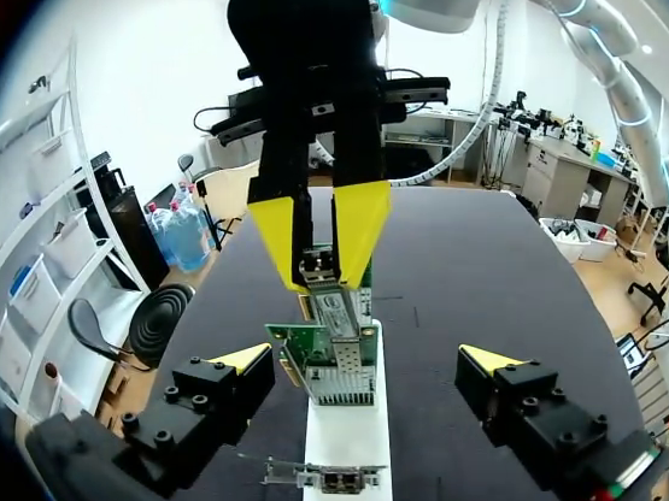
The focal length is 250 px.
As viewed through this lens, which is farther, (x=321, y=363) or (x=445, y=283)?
(x=445, y=283)

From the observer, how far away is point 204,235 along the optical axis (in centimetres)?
166.2

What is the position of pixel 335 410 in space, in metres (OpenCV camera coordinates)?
(-0.003, 0.157, 0.215)

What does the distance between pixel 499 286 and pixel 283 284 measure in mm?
333

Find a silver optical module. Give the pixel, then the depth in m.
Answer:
(335, 308), 0.114 m

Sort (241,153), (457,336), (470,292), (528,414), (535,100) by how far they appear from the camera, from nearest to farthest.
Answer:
1. (528,414)
2. (457,336)
3. (470,292)
4. (535,100)
5. (241,153)

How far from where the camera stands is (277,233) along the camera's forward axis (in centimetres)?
10.5

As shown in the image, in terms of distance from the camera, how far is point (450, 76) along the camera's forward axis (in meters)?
2.103

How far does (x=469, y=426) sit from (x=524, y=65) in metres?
3.264

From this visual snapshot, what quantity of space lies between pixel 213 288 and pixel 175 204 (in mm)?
1489

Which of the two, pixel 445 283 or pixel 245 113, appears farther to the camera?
pixel 445 283

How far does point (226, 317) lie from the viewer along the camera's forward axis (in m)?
0.335

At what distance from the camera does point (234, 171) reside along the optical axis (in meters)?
1.230

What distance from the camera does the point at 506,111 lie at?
158.3 centimetres

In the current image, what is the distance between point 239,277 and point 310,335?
0.974ft

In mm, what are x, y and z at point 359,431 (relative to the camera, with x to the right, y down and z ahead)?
(19, 172, 195)

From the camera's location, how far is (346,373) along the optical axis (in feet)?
0.529

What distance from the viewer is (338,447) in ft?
0.605
